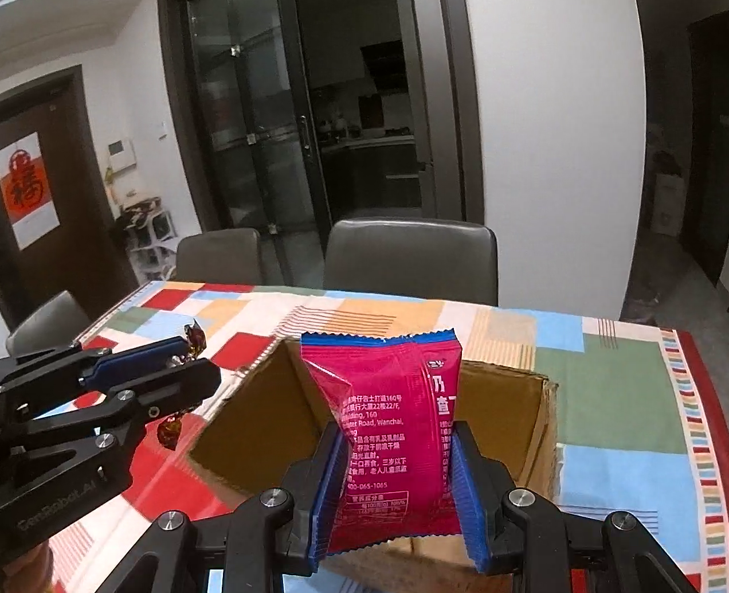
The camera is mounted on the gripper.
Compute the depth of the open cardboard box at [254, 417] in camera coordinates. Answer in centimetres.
28.0 centimetres, roughly.
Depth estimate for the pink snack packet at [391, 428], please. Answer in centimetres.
9.8 centimetres, roughly.
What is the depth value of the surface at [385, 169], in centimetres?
The surface at [385, 169] sits about 336.4 centimetres away.
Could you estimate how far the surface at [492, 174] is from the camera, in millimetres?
It's roughly 1163 millimetres from the lens.
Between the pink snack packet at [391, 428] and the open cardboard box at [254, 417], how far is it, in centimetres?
Looks like 21.9 centimetres.
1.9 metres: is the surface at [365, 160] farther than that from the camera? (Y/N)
Y
